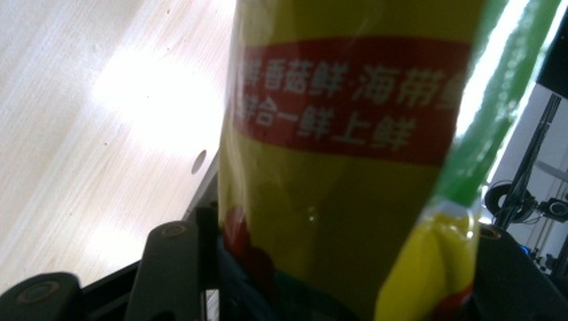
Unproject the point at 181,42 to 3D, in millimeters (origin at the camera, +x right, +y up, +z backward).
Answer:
(-101, 117, -287)

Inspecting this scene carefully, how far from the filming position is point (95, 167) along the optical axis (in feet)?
0.826

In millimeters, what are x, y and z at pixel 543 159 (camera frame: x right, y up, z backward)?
(1494, 3, -1663)

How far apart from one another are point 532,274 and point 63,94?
0.782 ft

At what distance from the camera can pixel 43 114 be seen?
0.580 ft

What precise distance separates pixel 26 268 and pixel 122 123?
0.443ft

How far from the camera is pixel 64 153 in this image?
0.683ft

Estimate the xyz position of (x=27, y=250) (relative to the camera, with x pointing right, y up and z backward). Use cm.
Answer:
(-19.5, -6.9, -22.0)

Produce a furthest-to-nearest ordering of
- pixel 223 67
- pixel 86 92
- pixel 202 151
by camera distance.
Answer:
pixel 202 151 → pixel 223 67 → pixel 86 92

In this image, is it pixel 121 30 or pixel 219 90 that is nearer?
pixel 121 30

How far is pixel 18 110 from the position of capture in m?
0.161

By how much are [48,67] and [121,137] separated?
0.352 ft

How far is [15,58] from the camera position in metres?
0.147

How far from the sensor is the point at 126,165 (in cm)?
29.9

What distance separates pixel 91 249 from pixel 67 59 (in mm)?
224

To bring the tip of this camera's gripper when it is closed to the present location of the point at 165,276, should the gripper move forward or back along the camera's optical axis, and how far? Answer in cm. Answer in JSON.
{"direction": "back", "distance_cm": 4.9}

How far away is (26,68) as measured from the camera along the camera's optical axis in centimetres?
15.4

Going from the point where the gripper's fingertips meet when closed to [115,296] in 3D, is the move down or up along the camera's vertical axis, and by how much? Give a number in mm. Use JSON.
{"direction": "down", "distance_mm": 28}

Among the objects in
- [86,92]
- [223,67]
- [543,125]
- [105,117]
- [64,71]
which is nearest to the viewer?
[64,71]

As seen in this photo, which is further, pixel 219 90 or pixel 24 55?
pixel 219 90

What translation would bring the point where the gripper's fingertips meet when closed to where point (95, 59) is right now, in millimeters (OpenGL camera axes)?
(-136, 75, -83)

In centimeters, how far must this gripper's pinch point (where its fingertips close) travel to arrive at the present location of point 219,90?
37.7

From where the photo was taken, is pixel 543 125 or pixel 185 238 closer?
pixel 185 238

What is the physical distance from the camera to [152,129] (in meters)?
0.313

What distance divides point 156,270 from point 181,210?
0.551 m

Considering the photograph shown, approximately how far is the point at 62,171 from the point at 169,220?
0.337 metres

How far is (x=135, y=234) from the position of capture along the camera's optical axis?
16.30 inches
